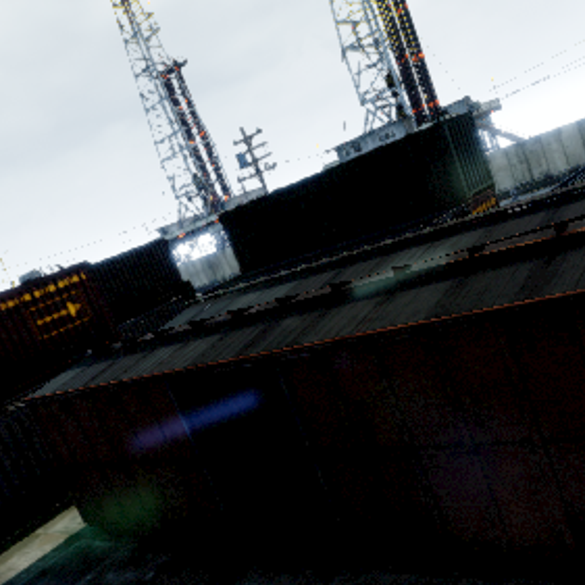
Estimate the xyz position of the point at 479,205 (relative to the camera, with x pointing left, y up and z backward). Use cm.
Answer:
(-695, 315, -2464)

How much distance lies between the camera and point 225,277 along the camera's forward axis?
66.1 metres

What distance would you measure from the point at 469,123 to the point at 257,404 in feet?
50.3

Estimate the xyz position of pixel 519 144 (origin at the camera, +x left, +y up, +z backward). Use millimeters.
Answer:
(-15129, 9666, -44521)

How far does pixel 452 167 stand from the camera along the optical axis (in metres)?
23.8

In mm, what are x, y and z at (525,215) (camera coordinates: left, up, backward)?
(-3986, 1278, -11334)

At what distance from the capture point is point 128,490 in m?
13.3

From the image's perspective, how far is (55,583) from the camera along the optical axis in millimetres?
13335

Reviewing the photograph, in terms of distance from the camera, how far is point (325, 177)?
2740 centimetres

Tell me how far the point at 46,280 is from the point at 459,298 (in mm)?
16675

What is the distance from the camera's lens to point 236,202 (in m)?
77.7

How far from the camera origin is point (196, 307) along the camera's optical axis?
57.7ft

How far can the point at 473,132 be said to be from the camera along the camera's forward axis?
25291mm

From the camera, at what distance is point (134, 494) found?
13157mm
